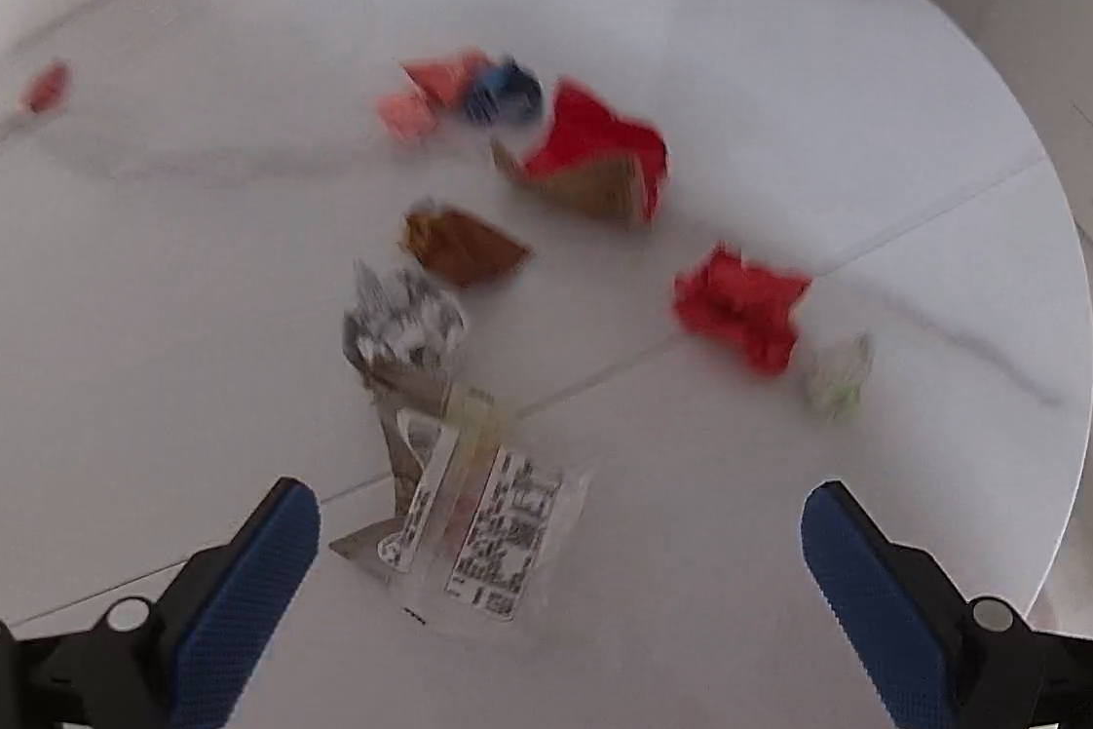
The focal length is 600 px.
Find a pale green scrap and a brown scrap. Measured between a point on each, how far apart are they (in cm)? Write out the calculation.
Pale green scrap: at (839, 374), depth ≈ 26.5 cm
Brown scrap: at (464, 248), depth ≈ 30.5 cm
Offset in the image plane ≈ 19.4 cm
Depth offset = 30.5 − 26.5 = 4.0 cm
Straight-line distance = √(offset in the image plane² + depth offset²) = √(19.4² + 4.0²) = 19.8 cm
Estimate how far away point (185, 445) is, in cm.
26.1
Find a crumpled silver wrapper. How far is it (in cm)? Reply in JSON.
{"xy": [405, 328], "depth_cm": 25.1}
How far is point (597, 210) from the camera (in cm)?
31.2
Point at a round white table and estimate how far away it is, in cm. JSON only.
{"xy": [766, 17], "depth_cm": 47.4}
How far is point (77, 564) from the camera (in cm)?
22.1
